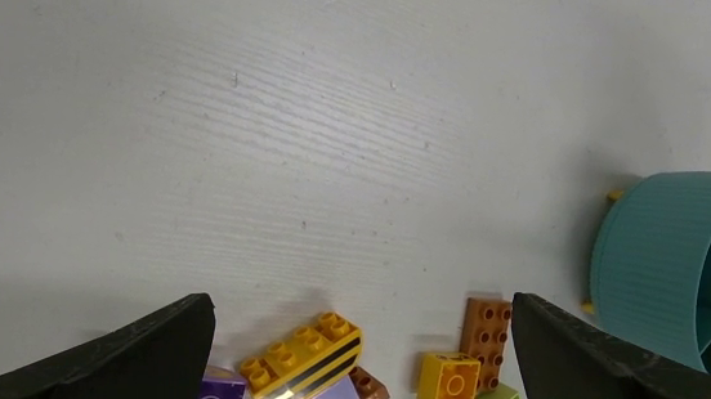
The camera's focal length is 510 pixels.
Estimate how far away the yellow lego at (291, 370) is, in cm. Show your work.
Physical size ~ 6.1 cm
Edges: (253, 394), (360, 330)
Size in pixels = sqrt((360 - 253)**2 + (394 - 330)**2) = 125 px
Distance from the camera = focal length * physical size / size in pixels = 510 * 6.1 / 125 = 24.9 cm
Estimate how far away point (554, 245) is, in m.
0.37
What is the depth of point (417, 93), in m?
0.29
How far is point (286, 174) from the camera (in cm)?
26.3
